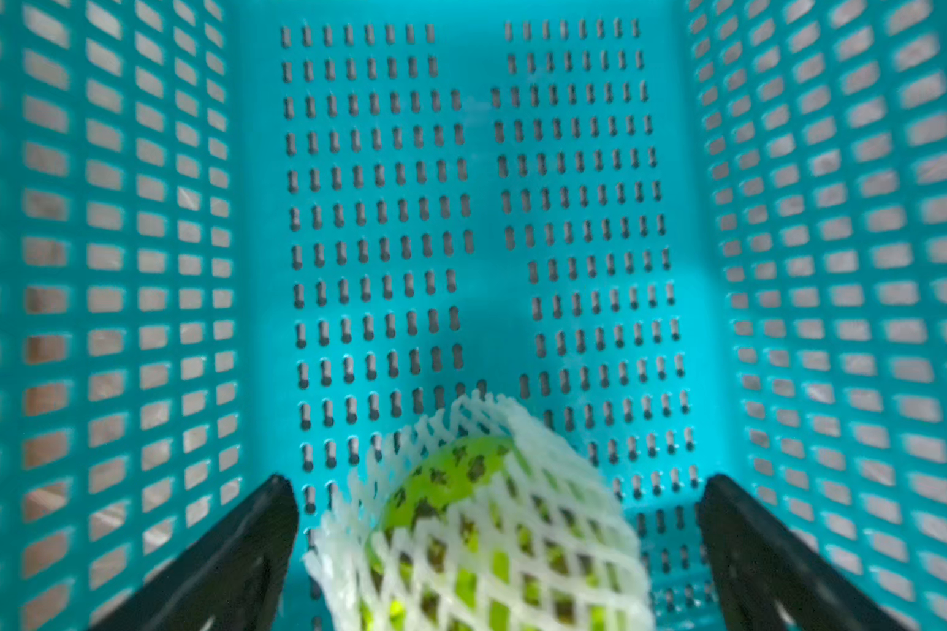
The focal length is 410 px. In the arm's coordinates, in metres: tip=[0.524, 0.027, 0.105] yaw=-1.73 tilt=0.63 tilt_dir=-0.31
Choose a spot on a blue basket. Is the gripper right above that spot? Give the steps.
Blue basket: at (389, 192)
Where the gripper would land: (487, 491)
Error right in the image ≈ -0.036 m
Error up in the image ≈ 0.092 m
Image right, in the arm's axes = (cos(yaw), sin(yaw)) = (cos(-1.73), sin(-1.73)) = (-0.159, -0.987)
Image up, in the arm's axes = (-sin(yaw), cos(yaw)) = (0.987, -0.159)
Move = error right × image right + error up × image up = -0.036 × (-0.159, -0.987) + 0.092 × (0.987, -0.159) = (0.097, 0.021) m
Goal = tip + move = (0.524, 0.027) + (0.097, 0.021) = (0.621, 0.048) m
Length of the move = √(0.097² + 0.021²) = 0.099 m
Lined up (within 0.02 m)? 0.099 ≥ 0.02, so no
